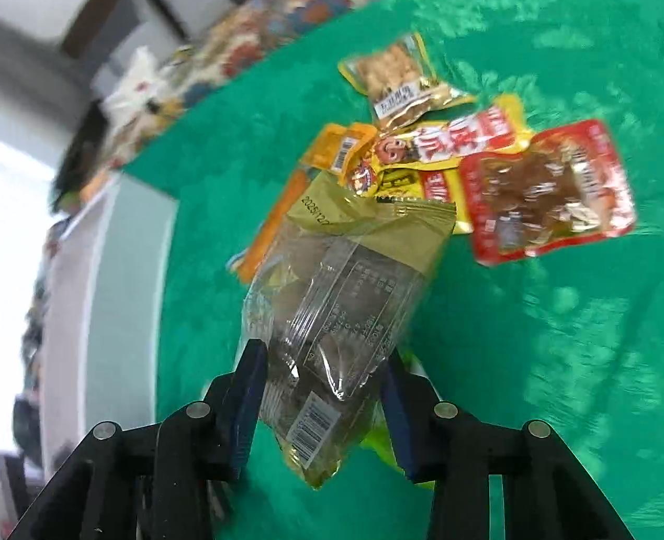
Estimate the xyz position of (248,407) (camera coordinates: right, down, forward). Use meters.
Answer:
(-0.022, 0.037, 0.080)

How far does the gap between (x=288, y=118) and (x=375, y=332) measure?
30.7 cm

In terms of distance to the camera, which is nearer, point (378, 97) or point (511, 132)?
point (511, 132)

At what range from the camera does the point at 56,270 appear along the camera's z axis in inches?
17.82

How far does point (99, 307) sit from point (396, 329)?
1.111ft

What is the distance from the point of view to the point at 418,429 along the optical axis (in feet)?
0.23

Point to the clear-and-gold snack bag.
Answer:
(348, 306)

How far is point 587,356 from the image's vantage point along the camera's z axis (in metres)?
0.14

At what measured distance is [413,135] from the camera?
0.21 m

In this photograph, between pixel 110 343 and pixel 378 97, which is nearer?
pixel 378 97

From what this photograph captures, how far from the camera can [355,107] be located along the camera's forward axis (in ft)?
0.93

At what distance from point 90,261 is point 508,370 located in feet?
2.27

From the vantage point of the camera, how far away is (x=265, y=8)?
68.1 cm

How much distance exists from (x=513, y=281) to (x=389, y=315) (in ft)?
0.40

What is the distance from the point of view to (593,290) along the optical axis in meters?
0.14

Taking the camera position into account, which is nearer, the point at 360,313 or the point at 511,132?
the point at 360,313

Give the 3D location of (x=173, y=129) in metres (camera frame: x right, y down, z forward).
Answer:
(-0.301, -0.271, 0.526)

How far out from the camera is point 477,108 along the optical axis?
21.4 centimetres
